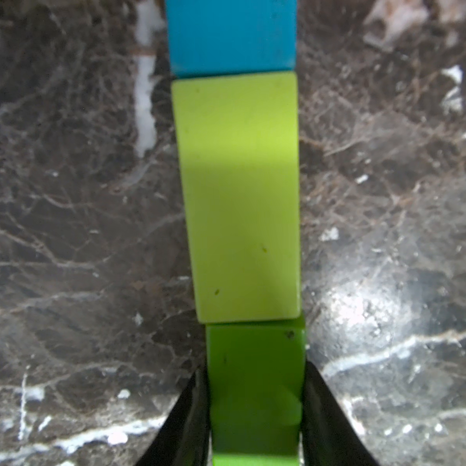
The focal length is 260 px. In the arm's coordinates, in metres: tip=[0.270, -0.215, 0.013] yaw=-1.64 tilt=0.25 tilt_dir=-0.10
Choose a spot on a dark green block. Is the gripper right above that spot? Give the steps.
Dark green block: at (255, 387)
Spot straight below the gripper: (250, 374)
Offset right in the image ≈ 0.000 m
Offset up in the image ≈ 0.008 m (as if seen from straight overhead; perspective puts the point's pixel below the landing spot)
Image right, in the arm's axes = (cos(yaw), sin(yaw)) = (cos(-1.64), sin(-1.64)) = (-0.069, -0.998)
Image up, in the arm's axes = (-sin(yaw), cos(yaw)) = (0.998, -0.069)
Move = offset right · image right + offset up · image up = 0.000 · (-0.069, -0.998) + 0.008 · (0.998, -0.069) = (0.008, -0.001) m
Goal = tip + move = (0.270, -0.215) + (0.008, -0.001) = (0.278, -0.216) m
Length of the move = √(0.008² + (-0.001)²) = 0.008 m
Lined up (within 0.02 m)? 0.008 < 0.02, so yes
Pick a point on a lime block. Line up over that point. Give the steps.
Lime block: at (239, 193)
Spot straight below the gripper: (250, 374)
Offset right in the image ≈ -0.003 m
Offset up in the image ≈ 0.063 m
Image right, in the arm's axes = (cos(yaw), sin(yaw)) = (cos(-1.64), sin(-1.64)) = (-0.069, -0.998)
Image up, in the arm's axes = (-sin(yaw), cos(yaw)) = (0.998, -0.069)
Move = offset right · image right + offset up · image up = -0.003 · (-0.069, -0.998) + 0.063 · (0.998, -0.069) = (0.063, -0.001) m
Goal = tip + move = (0.270, -0.215) + (0.063, -0.001) = (0.333, -0.216) m
Length of the move = √(0.063² + (-0.001)²) = 0.063 m
Lined up already (within 0.02 m)? 0.063 ≥ 0.02, so no
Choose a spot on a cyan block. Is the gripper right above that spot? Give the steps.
Cyan block: at (230, 36)
Spot straight below the gripper: (250, 374)
Offset right in the image ≈ -0.005 m
Offset up in the image ≈ 0.096 m
Image right, in the arm's axes = (cos(yaw), sin(yaw)) = (cos(-1.64), sin(-1.64)) = (-0.069, -0.998)
Image up, in the arm's axes = (-sin(yaw), cos(yaw)) = (0.998, -0.069)
Move = offset right · image right + offset up · image up = -0.005 · (-0.069, -0.998) + 0.096 · (0.998, -0.069) = (0.096, -0.002) m
Goal = tip + move = (0.270, -0.215) + (0.096, -0.002) = (0.366, -0.217) m
Length of the move = √(0.096² + (-0.002)²) = 0.096 m
Lined up (within 0.02 m)? 0.096 ≥ 0.02, so no
